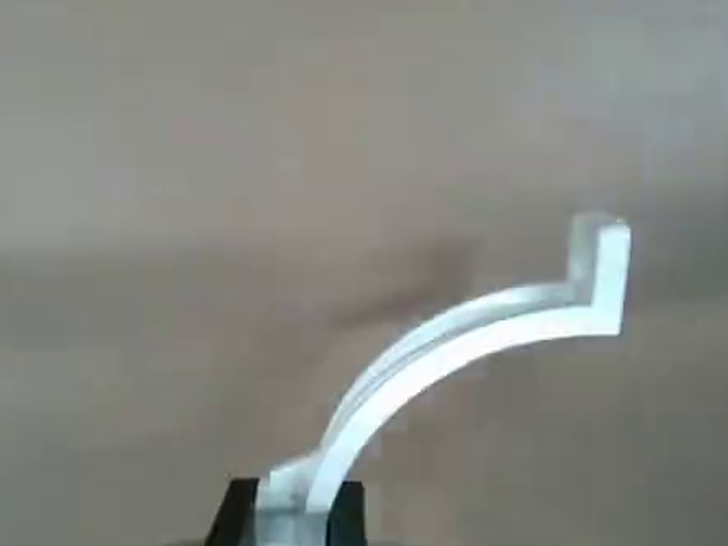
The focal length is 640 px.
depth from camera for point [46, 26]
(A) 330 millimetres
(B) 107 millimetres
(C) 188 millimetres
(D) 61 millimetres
(C)
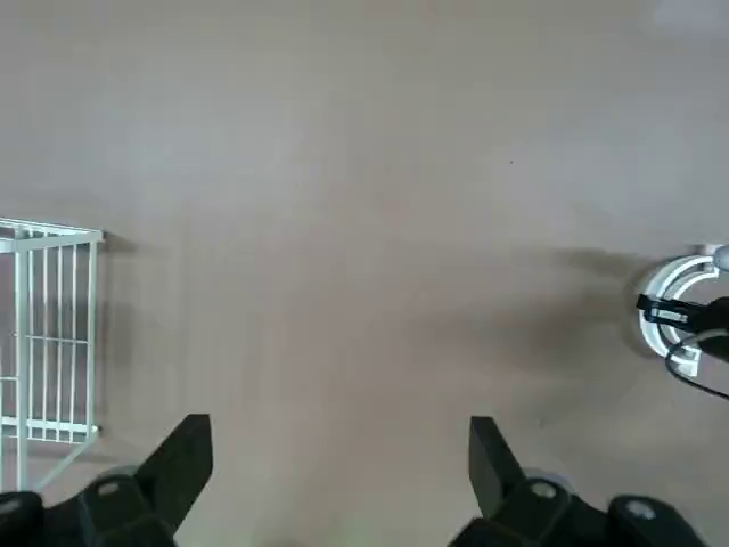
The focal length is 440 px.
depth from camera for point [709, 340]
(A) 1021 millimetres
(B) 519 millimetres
(B)
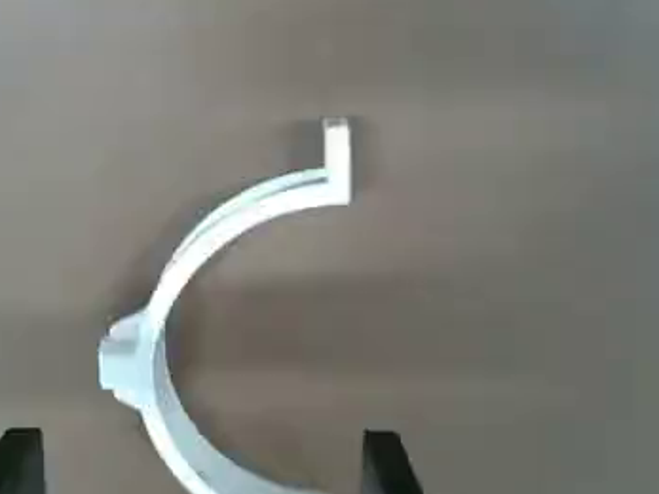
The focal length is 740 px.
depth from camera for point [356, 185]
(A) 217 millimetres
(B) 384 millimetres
(A)
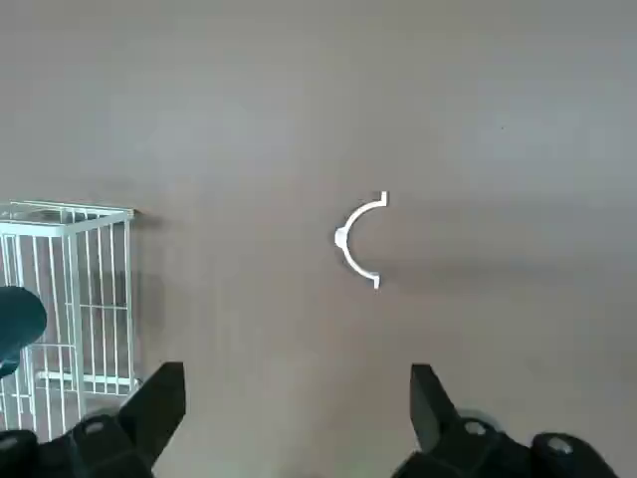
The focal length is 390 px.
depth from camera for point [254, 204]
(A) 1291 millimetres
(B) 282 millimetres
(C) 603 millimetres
(C)
